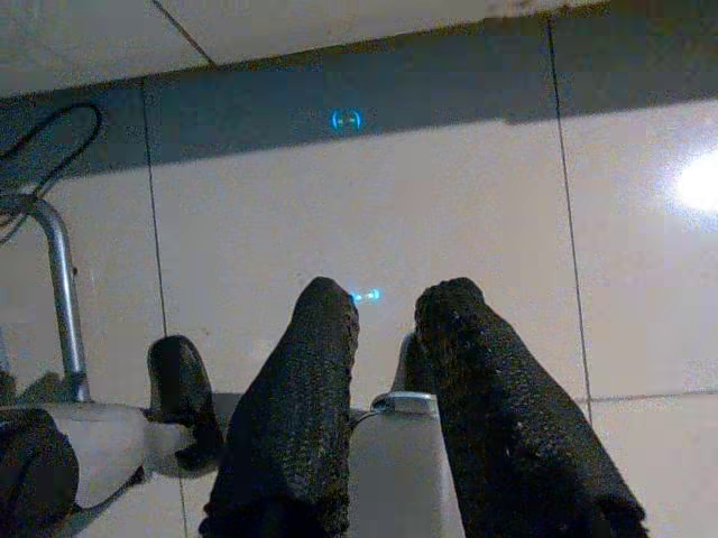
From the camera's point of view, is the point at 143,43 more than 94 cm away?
no
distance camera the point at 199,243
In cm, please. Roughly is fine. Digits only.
66
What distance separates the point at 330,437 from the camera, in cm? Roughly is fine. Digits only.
6
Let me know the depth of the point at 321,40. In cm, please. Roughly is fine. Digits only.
56
